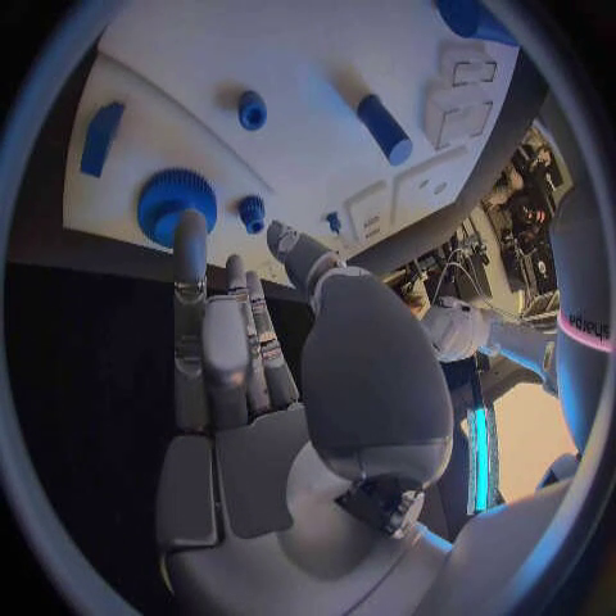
<question>Give the pixel coordinates of a cylinder. Answer in JSON.</question>
<answer>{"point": [385, 128]}</answer>
<question>Locate a round blue gear with one point. Answer in JSON.</question>
<answer>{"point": [177, 204]}</answer>
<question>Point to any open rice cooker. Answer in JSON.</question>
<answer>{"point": null}</answer>
<question>Please compute the straight-line distance between the spot at (374, 134) and the spot at (238, 121). [mm] Answer in JSON.</question>
<answer>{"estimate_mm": 79}</answer>
<question>How far off is the peg at (250, 212) from whoever took this picture (mm)? Answer in JSON.</question>
<answer>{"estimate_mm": 130}</answer>
